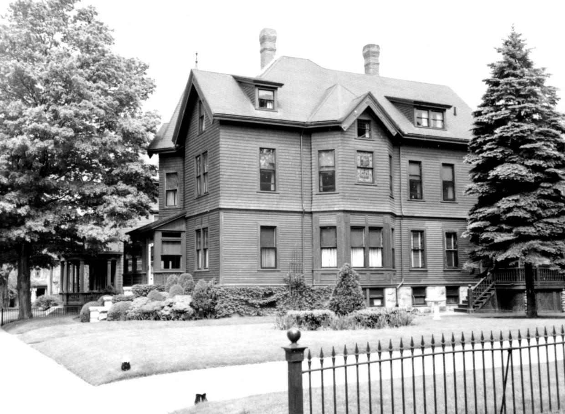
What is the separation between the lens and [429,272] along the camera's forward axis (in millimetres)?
31266

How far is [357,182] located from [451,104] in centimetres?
954

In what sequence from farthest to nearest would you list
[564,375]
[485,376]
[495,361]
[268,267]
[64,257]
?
[64,257] > [268,267] > [495,361] > [485,376] > [564,375]

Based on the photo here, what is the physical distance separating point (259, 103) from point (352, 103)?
416 centimetres

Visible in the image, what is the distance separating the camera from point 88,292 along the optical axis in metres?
38.3

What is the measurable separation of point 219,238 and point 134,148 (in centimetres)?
821

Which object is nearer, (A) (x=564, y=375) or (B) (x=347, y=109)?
(A) (x=564, y=375)

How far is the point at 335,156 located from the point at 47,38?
1461 centimetres

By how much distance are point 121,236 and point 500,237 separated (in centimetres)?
1629

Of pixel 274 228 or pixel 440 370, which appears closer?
pixel 440 370

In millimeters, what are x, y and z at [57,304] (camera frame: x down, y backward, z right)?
(6940, -45594, -16041)

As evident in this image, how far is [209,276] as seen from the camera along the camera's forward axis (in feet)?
90.3

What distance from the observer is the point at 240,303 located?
26.4m

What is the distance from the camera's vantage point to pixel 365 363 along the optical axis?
22.5ft

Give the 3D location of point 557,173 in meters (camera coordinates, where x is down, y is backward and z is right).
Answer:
(-1.25, -23.47, 10.11)

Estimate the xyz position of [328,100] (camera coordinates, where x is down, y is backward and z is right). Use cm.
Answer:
(-496, -2964, 214)

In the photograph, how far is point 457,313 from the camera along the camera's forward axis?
28.6m

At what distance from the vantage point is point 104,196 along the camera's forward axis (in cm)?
2942

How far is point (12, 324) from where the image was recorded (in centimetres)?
2956

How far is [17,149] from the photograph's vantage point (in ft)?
89.9

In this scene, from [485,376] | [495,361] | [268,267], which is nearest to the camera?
[485,376]

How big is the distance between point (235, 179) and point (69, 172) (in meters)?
8.91

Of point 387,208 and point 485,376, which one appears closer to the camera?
point 485,376
